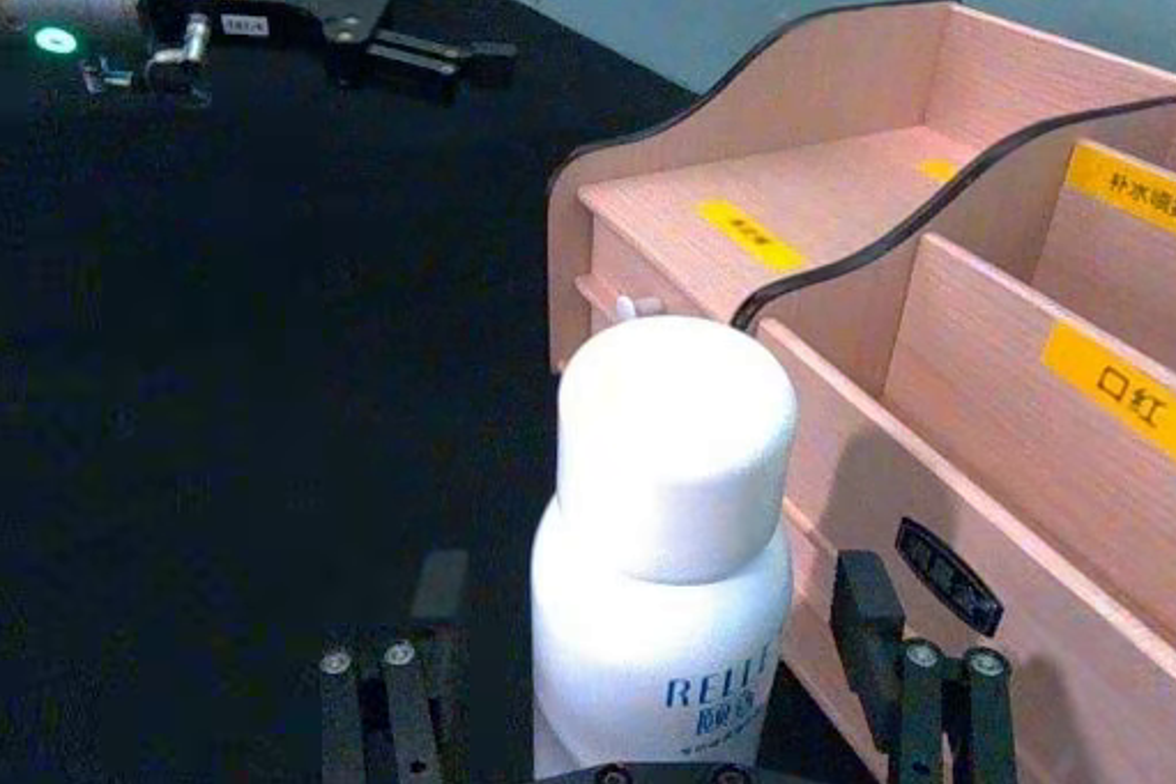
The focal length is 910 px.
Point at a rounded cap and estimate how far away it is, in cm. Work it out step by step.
Pixel: (675, 405)
Endpoints: (672, 582), (680, 318)
Size in pixels = √((680 − 672)² + (582 − 318)²) = 264 px
Real size ≈ 3.9 cm
Depth = focal length × real size / size in pixels = 910 × 3.9 / 264 = 13.4 cm
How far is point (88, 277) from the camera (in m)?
0.419
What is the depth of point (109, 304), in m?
0.401
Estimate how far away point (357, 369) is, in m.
0.370
